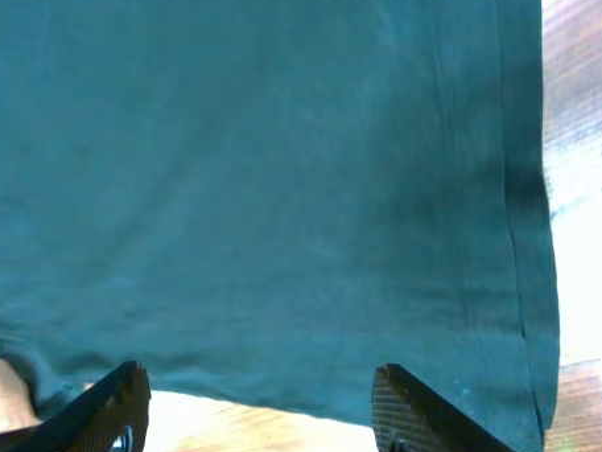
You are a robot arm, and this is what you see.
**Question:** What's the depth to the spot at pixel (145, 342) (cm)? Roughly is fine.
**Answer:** Depth: 35cm.

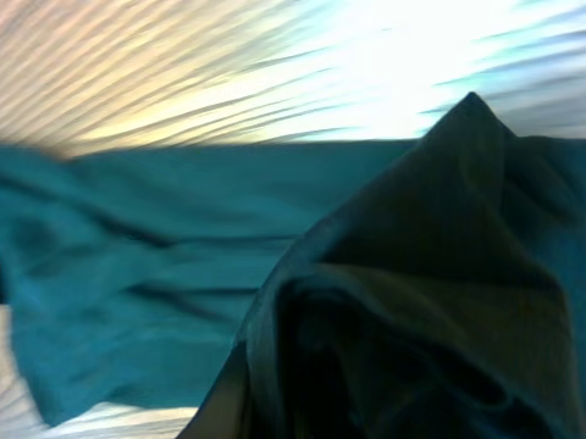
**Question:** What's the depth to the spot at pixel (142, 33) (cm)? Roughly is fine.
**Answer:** Depth: 20cm.

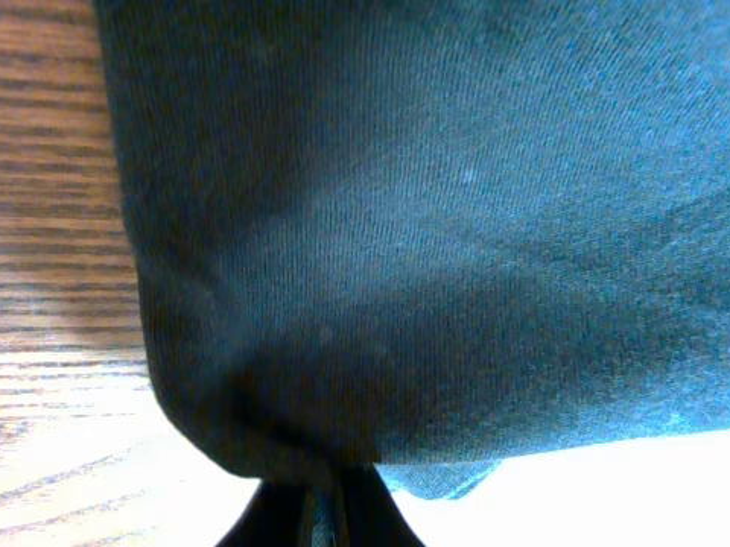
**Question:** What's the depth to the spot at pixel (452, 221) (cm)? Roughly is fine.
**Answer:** Depth: 8cm.

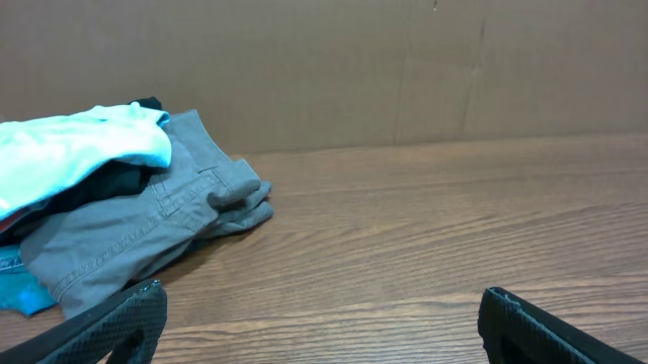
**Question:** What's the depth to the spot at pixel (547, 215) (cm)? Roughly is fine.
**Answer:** Depth: 44cm.

